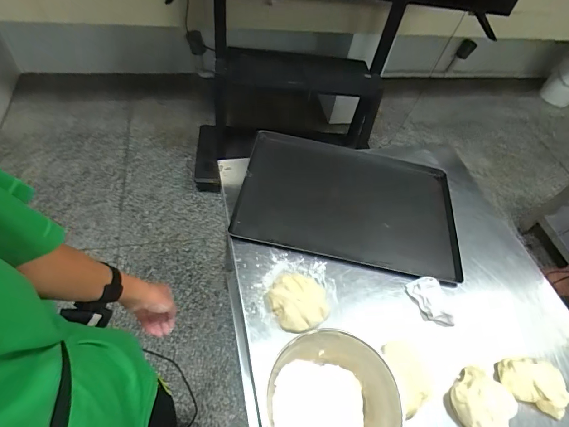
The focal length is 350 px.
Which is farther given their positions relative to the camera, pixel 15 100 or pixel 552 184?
pixel 552 184

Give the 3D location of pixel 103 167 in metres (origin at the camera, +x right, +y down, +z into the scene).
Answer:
(-0.900, -0.231, 1.726)

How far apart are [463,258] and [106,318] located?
2.700 ft

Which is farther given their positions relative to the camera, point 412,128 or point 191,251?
point 412,128

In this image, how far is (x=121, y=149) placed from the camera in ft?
6.007

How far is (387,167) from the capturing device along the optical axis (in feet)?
3.419

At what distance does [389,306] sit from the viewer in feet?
2.691

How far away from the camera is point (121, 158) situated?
6.003 ft

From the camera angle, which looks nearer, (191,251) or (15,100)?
(191,251)

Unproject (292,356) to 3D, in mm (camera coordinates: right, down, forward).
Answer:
(16, 273, 661)

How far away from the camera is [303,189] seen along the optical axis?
984 mm

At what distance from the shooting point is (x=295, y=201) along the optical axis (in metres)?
0.982

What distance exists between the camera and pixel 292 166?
3.366 feet

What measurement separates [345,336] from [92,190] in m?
1.548

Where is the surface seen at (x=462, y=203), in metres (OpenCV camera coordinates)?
(0.522, -0.029, 1.018)

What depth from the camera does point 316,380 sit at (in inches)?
26.86

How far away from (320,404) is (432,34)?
1.743 meters

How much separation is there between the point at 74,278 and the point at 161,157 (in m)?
1.458

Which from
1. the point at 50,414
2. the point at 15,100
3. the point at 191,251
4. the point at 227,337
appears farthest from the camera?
the point at 15,100

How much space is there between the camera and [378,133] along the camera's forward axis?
2.207 metres

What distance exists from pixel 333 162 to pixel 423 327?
19.88 inches

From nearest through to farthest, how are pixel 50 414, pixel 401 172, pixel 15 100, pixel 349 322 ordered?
pixel 50 414, pixel 349 322, pixel 401 172, pixel 15 100

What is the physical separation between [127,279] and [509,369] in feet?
2.551
